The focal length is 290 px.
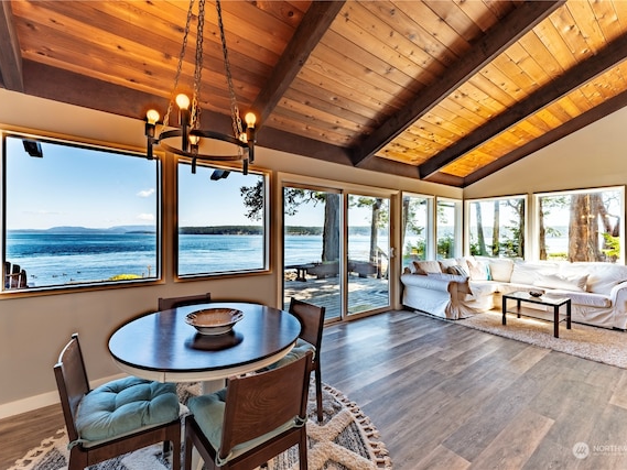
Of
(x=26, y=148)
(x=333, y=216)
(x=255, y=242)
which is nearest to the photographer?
(x=26, y=148)

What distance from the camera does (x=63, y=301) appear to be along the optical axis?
2.35m

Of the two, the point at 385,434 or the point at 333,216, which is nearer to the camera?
the point at 385,434

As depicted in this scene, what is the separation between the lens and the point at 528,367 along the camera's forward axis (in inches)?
122

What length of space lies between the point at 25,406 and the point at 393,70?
4534 millimetres

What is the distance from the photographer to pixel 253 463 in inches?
48.8

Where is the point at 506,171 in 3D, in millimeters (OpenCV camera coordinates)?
(3932, -1308, 6185)

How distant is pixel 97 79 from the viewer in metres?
2.50

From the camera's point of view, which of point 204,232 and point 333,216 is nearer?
point 204,232

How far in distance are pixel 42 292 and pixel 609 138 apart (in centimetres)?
773

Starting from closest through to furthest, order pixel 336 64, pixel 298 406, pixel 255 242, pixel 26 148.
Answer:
pixel 298 406
pixel 26 148
pixel 336 64
pixel 255 242

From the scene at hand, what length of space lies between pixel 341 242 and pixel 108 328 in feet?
10.2

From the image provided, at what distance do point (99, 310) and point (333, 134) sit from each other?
3.40m

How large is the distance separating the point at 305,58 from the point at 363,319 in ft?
12.2

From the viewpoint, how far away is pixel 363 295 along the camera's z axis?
4.97 m

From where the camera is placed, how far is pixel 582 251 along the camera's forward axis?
5.34 meters

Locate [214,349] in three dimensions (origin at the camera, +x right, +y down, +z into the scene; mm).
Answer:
(-502, 577, 1458)

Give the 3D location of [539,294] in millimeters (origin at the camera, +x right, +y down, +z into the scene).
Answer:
(3229, 855, 4353)

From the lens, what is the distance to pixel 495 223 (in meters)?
6.48

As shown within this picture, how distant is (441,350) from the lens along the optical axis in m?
3.50

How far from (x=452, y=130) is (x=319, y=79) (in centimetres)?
273

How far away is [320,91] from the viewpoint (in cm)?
326

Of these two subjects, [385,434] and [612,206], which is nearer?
[385,434]
